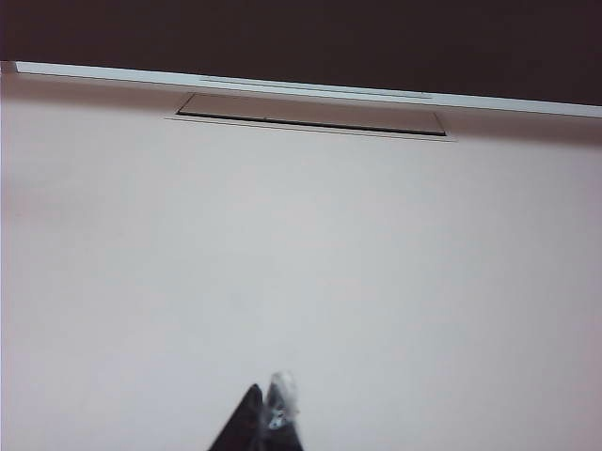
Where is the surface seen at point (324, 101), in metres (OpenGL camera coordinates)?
(0.029, 0.194, -0.678)

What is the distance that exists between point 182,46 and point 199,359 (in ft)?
1.780

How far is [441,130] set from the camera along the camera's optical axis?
0.607 metres

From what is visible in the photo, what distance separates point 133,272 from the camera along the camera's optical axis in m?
0.322

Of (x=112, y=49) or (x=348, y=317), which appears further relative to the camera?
(x=112, y=49)

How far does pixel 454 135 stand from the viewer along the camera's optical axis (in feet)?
1.934

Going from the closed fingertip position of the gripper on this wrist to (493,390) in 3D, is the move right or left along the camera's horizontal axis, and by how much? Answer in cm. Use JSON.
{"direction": "right", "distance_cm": 12.1}

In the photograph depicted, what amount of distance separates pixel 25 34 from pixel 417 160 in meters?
0.619

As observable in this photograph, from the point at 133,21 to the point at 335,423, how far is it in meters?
0.636

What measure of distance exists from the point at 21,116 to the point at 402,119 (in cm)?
51.5

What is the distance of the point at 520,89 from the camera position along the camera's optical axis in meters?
0.663

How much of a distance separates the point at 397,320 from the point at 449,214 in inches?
6.37

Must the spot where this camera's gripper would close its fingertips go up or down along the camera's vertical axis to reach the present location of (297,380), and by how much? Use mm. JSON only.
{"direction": "down", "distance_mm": 55}

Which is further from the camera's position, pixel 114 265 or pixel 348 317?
pixel 114 265

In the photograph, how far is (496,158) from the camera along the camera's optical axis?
1.764 feet

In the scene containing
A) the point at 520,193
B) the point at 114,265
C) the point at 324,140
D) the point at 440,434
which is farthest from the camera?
the point at 324,140

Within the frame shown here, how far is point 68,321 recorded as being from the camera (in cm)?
27.9

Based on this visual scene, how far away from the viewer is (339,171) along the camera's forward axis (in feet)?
1.579

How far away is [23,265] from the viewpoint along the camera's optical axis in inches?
12.65

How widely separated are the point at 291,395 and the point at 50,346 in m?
0.151

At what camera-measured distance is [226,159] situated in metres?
0.489

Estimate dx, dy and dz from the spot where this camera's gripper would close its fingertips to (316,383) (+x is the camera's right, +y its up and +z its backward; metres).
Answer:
(0.015, -0.057, -0.157)

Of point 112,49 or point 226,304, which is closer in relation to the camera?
point 226,304

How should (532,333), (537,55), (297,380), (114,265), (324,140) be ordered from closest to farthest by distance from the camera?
(297,380)
(532,333)
(114,265)
(324,140)
(537,55)

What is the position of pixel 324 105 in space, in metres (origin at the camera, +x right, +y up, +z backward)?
(0.027, 0.183, -0.661)

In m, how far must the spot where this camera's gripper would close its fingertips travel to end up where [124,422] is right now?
0.170

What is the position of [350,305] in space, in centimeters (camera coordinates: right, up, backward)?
(3.2, -5.9, -30.7)
